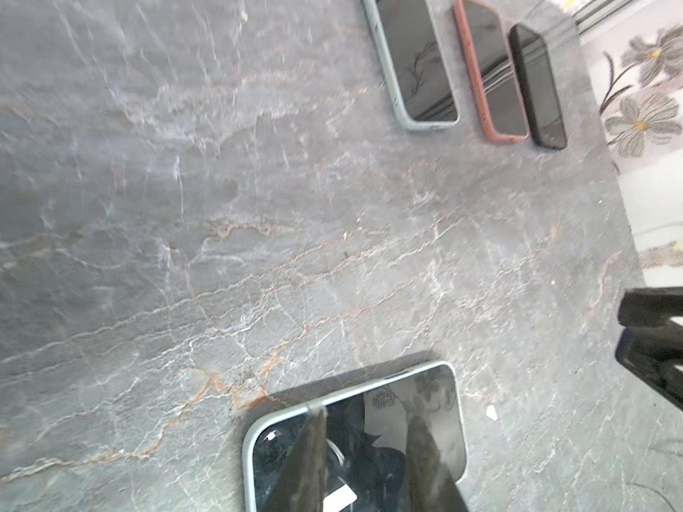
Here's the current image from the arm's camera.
Pixel [526, 387] vs the phone near [367, 443]: how much deeper into the scene is the first? No need to be exact.
Answer: Roughly 10 cm.
So is pixel [508, 344] further from the camera than 20 cm, would you say? (Y/N)
Answer: Y.
Determine the distance from pixel [167, 221] to the phone near [367, 443]. No need to be exact.
Answer: 16 cm
I'm trying to tell which is farther from the camera, pixel [106, 21] or pixel [376, 499].
Answer: It would be pixel [376, 499].
Tell me how far into the scene pixel [265, 471] sits, measured from the camera. No need to be exact.
Answer: I'd say 18 cm.
